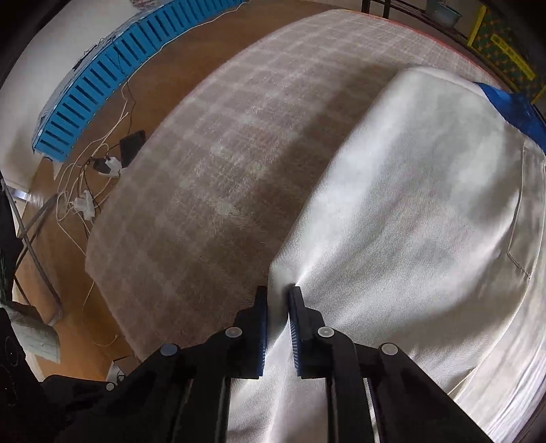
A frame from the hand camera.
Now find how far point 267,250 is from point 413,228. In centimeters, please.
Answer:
About 10.2cm.
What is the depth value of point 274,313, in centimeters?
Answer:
About 11.3cm.
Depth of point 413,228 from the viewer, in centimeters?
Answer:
About 11.9cm.
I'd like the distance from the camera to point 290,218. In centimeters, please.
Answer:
About 14.2cm.
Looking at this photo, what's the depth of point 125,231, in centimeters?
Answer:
About 18.5cm.
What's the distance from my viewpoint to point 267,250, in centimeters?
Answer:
About 14.1cm.
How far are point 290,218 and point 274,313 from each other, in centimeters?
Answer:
About 6.4cm.
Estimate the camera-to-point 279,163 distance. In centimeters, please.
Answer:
About 15.3cm.
